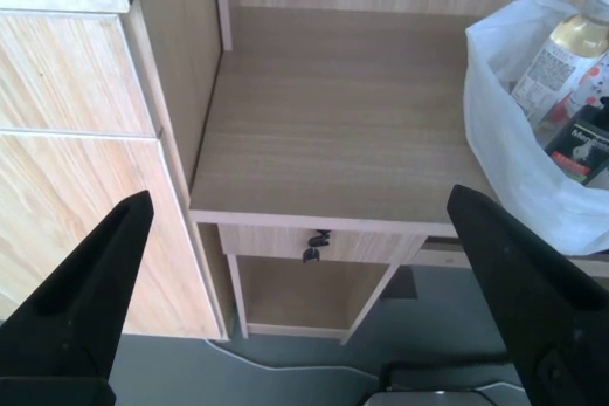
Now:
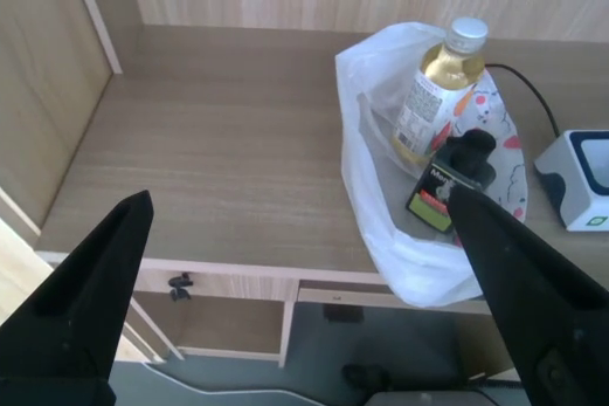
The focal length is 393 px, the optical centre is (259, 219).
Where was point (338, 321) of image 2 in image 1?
[395, 297]
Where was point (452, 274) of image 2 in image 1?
[607, 221]
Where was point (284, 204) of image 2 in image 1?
[414, 168]
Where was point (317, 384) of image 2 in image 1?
[379, 360]
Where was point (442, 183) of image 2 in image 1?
[583, 142]
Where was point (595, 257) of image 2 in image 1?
out of view
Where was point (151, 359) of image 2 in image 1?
[221, 336]
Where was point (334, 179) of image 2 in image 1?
[455, 146]
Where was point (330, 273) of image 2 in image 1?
hidden
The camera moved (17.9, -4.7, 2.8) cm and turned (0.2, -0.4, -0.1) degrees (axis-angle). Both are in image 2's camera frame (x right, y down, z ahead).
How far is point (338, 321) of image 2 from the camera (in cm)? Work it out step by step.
Match in image 1: (395, 297)
Lens distortion: small
With the camera's turn undone = (395, 297) rotated by (-0.2, 0.4, 0.1) degrees = (398, 299)
Parallax in x = 398 − 338 = 60 px
Pixels from centre = 398 − 259 = 139 px
Depth = (focal length × move right − pixels from centre × move ahead) / parallax = (393 × 17.9 − 139 × 2.8) / 60 = (7034.7 − 389.2) / 60 = 6645.5 / 60 = 110.8 cm
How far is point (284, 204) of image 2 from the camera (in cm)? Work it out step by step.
Match in image 1: (414, 168)
Lens distortion: small
With the camera's turn undone = (414, 168) rotated by (-0.2, 0.4, 0.1) degrees = (417, 170)
Parallax in x = 417 − 284 = 133 px
Pixels from centre = 417 − 259 = 158 px
Depth = (focal length × move right − pixels from centre × move ahead) / parallax = (393 × 17.9 − 158 × 2.8) / 133 = (7034.7 − 442.4) / 133 = 6592.3 / 133 = 49.6 cm
